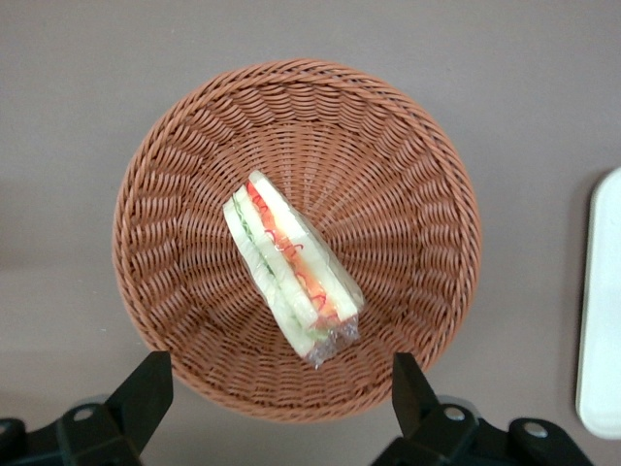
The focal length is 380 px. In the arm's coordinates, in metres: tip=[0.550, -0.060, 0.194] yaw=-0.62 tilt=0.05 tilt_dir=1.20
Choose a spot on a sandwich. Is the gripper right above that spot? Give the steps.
Sandwich: pixel (290, 261)
Where the gripper would land: (294, 306)
Error right in the image ≈ -0.004 m
Error up in the image ≈ 0.024 m
Image right, in the arm's axes = (cos(yaw), sin(yaw)) = (cos(-0.62), sin(-0.62)) = (0.814, -0.581)
Image up, in the arm's axes = (-sin(yaw), cos(yaw)) = (0.581, 0.814)
Move = error right · image right + error up · image up = -0.004 · (0.814, -0.581) + 0.024 · (0.581, 0.814) = (0.011, 0.022) m
New position = tip + move = (0.550, -0.060) + (0.011, 0.022) = (0.561, -0.038) m
Distance to move = √(0.011² + 0.022²) = 0.025 m
Lined up (within 0.02 m)? 0.025 ≥ 0.02, so no
